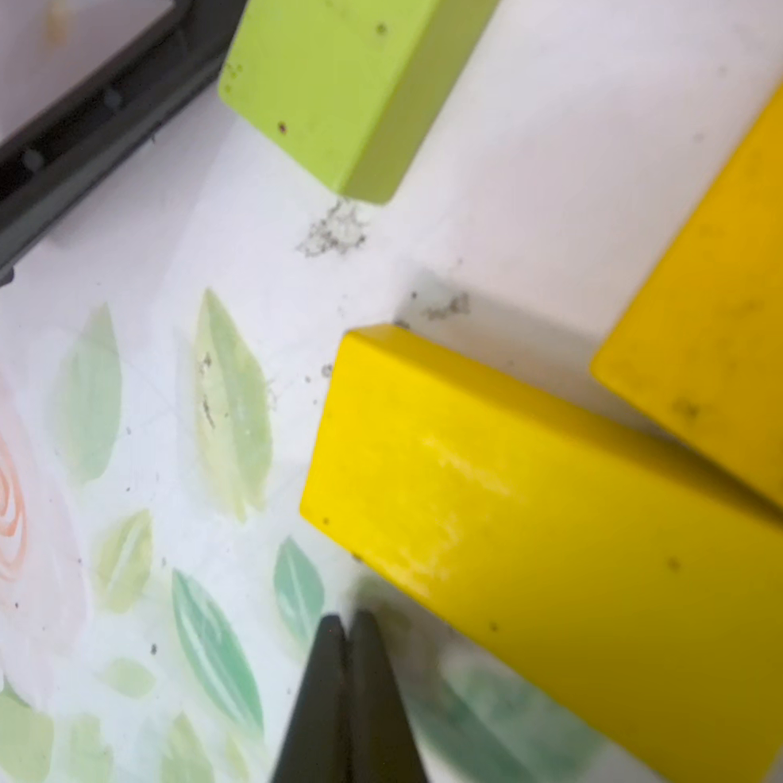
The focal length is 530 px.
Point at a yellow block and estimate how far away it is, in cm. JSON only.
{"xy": [562, 533], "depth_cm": 6.2}
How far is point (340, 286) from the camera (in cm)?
9.3
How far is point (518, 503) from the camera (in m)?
0.064
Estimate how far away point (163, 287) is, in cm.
11.9
